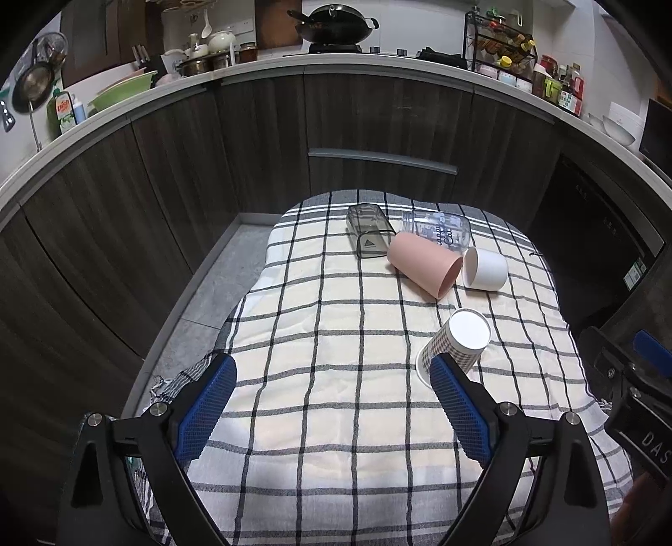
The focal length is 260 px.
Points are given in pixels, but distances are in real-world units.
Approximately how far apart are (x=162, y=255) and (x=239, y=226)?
0.575 metres

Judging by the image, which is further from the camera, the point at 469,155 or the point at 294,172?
the point at 294,172

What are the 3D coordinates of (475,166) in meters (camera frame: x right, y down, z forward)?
(0.554, -0.460, 0.818)

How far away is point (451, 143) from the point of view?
30.69 inches

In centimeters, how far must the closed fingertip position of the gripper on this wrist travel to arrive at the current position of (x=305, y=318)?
23.0

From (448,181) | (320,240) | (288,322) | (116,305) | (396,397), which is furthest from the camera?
(448,181)

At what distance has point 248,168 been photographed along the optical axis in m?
1.032

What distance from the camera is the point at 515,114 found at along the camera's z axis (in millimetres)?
600

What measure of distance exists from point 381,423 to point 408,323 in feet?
0.484

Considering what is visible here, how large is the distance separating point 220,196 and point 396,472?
116.3 cm

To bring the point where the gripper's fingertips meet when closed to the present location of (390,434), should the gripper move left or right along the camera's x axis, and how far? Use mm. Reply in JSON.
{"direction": "right", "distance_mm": 66}

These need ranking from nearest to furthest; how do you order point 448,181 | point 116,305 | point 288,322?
1. point 288,322
2. point 116,305
3. point 448,181

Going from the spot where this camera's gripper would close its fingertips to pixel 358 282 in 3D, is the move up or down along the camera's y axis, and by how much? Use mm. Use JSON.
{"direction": "up", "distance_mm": 38}

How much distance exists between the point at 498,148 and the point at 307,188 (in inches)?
32.16

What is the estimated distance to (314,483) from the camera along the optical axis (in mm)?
212

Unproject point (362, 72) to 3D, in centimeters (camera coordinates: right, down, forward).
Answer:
(10.0, -71.9, 65.2)

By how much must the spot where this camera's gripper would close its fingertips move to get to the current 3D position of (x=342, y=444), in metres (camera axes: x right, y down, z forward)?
(0.011, 0.140, 0.114)

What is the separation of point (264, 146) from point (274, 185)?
19.5 cm

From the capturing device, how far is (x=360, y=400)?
11.05 inches

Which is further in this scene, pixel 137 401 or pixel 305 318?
pixel 137 401

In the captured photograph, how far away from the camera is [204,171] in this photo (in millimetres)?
876

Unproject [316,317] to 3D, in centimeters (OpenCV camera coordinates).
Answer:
(-2.2, 4.6, 35.8)

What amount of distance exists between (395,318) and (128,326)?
776 millimetres

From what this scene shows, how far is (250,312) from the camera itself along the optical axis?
364mm

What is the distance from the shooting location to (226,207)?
3.624ft

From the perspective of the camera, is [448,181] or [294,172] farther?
[294,172]

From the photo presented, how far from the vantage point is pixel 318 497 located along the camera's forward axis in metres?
0.201
